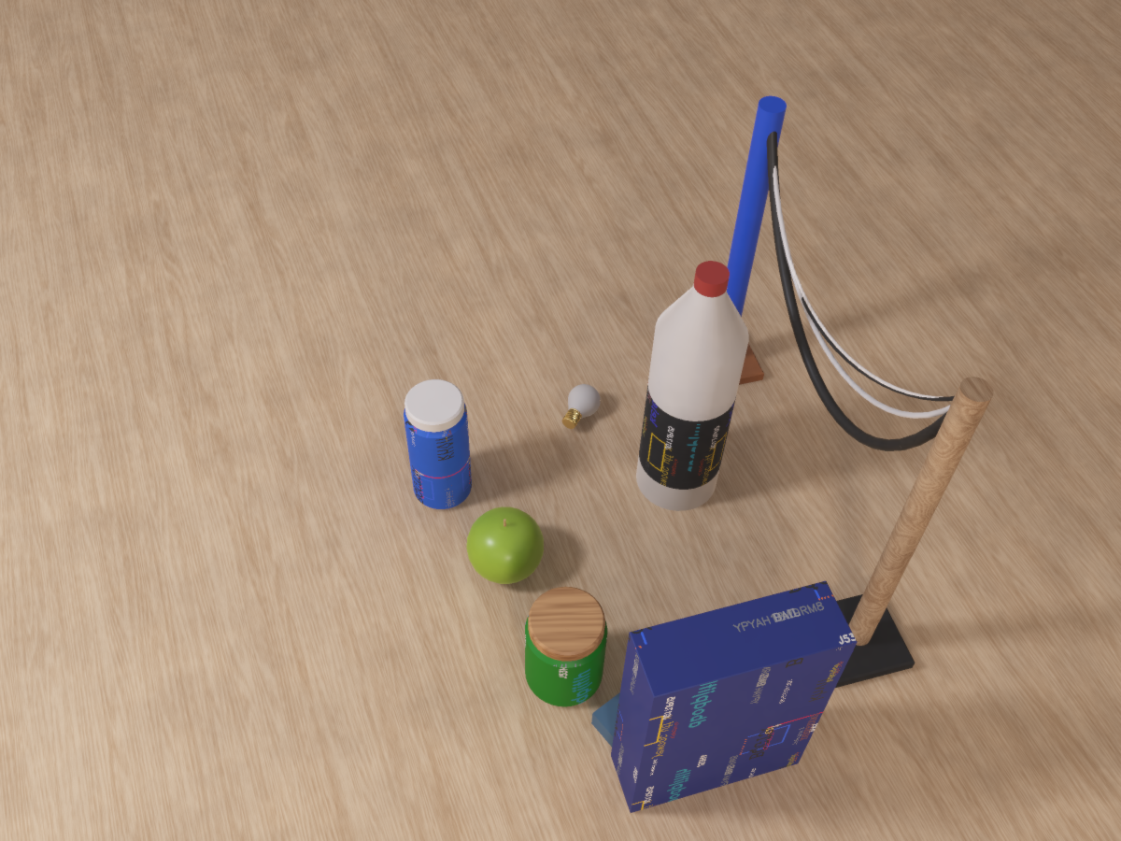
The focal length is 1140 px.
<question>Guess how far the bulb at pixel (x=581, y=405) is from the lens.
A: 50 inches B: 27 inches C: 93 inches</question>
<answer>A</answer>
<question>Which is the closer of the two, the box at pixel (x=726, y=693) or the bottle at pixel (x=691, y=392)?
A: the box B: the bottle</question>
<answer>A</answer>
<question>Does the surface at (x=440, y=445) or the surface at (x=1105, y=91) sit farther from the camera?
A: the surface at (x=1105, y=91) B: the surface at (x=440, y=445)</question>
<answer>A</answer>
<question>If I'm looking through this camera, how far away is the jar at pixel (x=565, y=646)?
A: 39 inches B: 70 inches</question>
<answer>A</answer>
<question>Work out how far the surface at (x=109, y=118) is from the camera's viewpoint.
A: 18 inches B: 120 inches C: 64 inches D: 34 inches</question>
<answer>C</answer>
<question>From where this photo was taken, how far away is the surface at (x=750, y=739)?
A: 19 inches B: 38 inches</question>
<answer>B</answer>
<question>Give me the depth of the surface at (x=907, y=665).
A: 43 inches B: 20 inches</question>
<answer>A</answer>
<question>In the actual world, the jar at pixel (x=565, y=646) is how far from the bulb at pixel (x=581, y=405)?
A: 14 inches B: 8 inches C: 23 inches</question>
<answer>A</answer>
